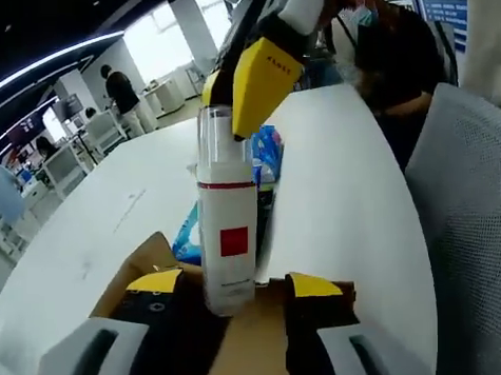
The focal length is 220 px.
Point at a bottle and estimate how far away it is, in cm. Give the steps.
Position in the image: (227, 191)
Edge pixels: (199, 211), (257, 209)
Apparent span = √((257 - 199)² + (211 - 209)²) = 58 px
Physical span ≈ 2.9 cm
Depth = focal length · physical span / apparent span = 220 · 2.9 / 58 = 11.0 cm
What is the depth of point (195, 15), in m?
3.617
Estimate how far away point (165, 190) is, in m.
0.507
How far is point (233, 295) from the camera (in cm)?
10.9
